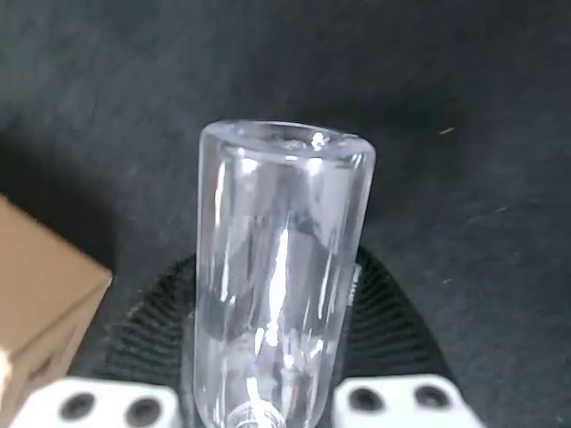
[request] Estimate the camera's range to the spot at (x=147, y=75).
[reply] 13.7 centimeters
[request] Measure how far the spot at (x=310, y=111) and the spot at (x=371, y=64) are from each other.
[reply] 2.3 centimeters
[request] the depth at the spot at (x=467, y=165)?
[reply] 12.6 centimeters
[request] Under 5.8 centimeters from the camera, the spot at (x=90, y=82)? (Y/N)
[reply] N
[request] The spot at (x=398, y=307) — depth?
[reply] 10.3 centimeters
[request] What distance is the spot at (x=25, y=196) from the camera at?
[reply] 16.5 centimeters
